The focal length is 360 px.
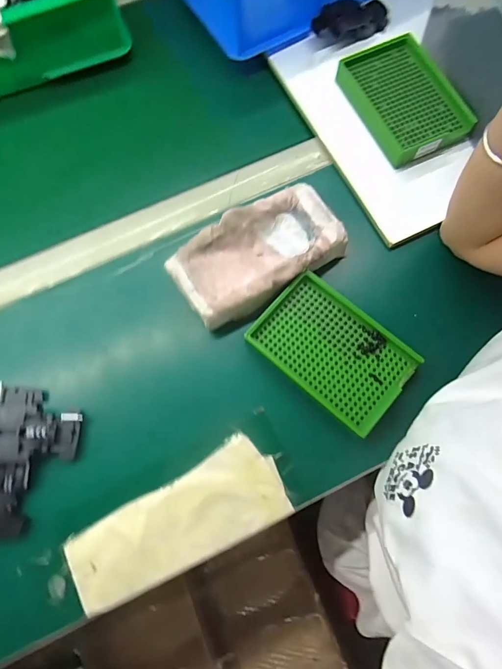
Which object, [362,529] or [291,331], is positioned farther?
[362,529]

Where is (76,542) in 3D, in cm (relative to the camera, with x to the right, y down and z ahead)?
(-15.1, 18.0, 31.3)

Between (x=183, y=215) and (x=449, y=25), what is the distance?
14.14 inches

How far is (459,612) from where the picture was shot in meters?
0.15

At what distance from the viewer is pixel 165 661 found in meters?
0.48

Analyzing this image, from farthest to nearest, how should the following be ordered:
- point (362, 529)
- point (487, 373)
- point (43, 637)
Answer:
point (362, 529) > point (43, 637) > point (487, 373)

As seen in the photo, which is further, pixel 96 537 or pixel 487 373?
pixel 96 537

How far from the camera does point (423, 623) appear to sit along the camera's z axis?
0.535 ft

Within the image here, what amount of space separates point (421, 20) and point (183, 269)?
0.42m

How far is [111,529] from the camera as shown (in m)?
0.31

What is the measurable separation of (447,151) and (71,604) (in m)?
0.56

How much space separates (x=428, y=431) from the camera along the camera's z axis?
24.3 centimetres

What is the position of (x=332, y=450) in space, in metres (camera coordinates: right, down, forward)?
(0.075, 0.106, 0.331)

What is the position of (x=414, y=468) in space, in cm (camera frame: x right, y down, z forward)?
(10.3, 8.4, 22.8)

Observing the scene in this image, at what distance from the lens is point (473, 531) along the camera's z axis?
0.547 feet

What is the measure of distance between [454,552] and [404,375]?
0.18 meters

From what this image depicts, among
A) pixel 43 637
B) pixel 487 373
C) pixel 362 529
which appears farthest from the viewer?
pixel 362 529

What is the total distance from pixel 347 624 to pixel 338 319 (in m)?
0.40

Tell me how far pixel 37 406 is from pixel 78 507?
0.322 feet

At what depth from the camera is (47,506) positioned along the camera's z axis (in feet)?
1.04

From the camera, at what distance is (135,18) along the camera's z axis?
0.47 meters

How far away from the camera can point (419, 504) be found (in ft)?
0.67

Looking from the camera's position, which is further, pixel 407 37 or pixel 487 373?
pixel 407 37
